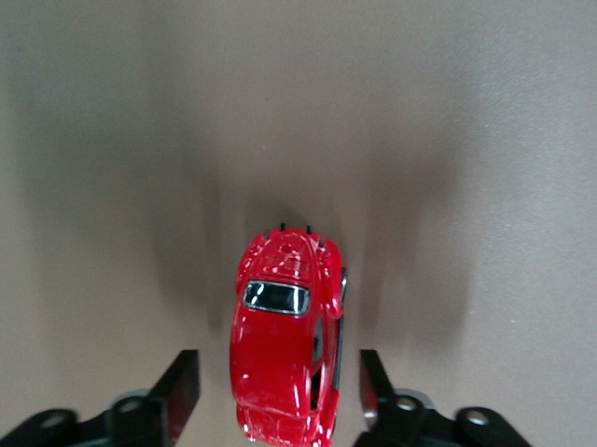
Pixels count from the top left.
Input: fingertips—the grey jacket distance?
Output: I can't spot any grey jacket.
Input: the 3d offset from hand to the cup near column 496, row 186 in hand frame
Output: I can't spot any cup.
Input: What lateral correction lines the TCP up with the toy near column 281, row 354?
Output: right 3 millimetres
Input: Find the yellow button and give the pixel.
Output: I can't find the yellow button in this picture.
